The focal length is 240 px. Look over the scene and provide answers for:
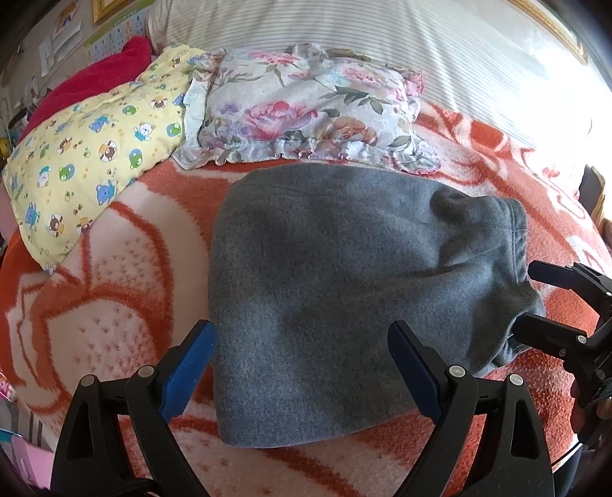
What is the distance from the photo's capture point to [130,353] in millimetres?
171

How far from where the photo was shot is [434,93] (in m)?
0.379

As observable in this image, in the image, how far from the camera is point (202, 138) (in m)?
0.335

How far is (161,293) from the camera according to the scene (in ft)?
0.701

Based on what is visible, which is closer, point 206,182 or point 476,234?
point 476,234

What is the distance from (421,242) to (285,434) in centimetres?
17.9

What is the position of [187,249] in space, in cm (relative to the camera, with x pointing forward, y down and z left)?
(24.6, -0.8, 12.8)

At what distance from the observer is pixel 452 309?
0.524ft

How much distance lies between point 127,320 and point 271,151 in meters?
0.303

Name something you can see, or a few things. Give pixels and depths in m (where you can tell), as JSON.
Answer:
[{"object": "striped headboard", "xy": [382, 38]}, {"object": "red cloth", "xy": [96, 76]}, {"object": "grey fleece pants", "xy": [344, 275], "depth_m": 0.174}, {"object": "yellow bear-print pillow", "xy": [88, 152]}, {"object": "floral pillow", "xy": [306, 114], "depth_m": 0.319}]

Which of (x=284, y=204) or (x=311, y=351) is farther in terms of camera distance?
(x=284, y=204)

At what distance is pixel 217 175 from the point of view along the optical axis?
31.3 cm

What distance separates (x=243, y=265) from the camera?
0.565 ft

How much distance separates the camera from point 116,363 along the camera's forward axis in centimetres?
16.3

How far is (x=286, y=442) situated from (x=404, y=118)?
17.72 inches

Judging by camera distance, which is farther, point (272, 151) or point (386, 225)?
point (272, 151)

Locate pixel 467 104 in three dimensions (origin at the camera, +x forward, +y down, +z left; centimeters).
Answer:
(37.1, -36.8, -40.4)

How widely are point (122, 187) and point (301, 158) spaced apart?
0.914ft
